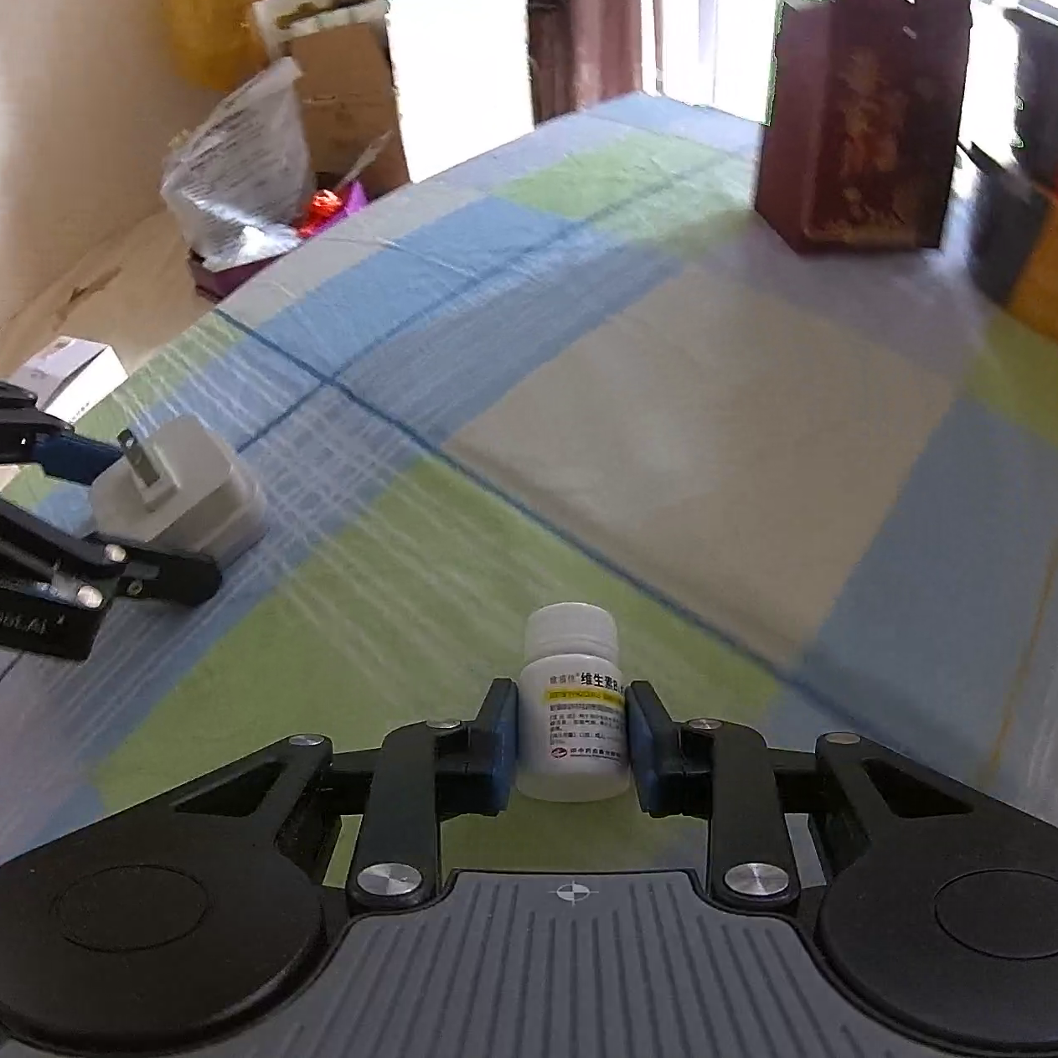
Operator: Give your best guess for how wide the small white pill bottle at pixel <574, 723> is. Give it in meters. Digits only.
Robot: 0.021
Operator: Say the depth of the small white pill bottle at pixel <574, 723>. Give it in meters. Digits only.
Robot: 0.115
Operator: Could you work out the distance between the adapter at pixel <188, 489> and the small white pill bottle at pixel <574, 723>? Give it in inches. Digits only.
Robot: 5.5
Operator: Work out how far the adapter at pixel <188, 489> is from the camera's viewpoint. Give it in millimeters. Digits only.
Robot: 168
